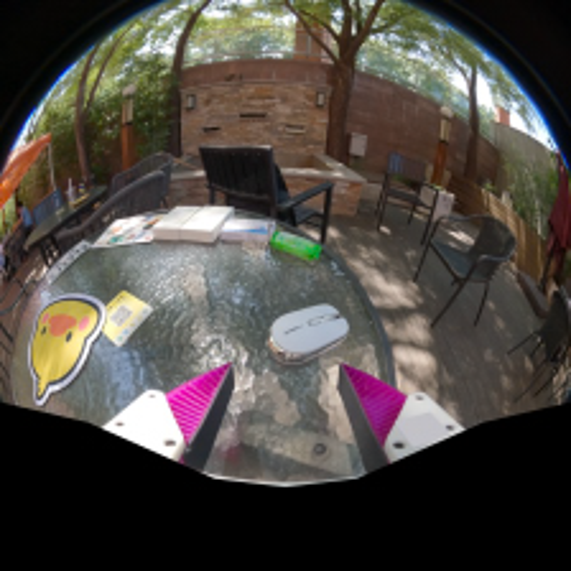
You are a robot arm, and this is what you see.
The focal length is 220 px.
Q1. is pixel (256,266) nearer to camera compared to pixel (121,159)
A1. Yes.

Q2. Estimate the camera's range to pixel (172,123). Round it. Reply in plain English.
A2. From the viewpoint of this photo, pixel (172,123) is 9 feet away.

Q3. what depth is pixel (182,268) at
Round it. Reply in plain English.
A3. Measured from the camera, pixel (182,268) is 1 foot away.

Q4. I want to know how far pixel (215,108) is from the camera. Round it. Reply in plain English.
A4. Relative to the camera, pixel (215,108) sits at a depth of 9 feet.

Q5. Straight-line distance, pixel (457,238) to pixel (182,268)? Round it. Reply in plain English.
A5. The estimated distance from pixel (182,268) to pixel (457,238) is 11 feet.

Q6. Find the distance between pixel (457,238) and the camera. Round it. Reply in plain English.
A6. Along the camera's viewing axis, pixel (457,238) is 8 feet out.

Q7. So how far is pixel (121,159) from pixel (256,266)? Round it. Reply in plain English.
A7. Going straight from pixel (121,159) to pixel (256,266) covers 15 feet.

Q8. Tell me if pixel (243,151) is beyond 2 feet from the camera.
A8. Yes.

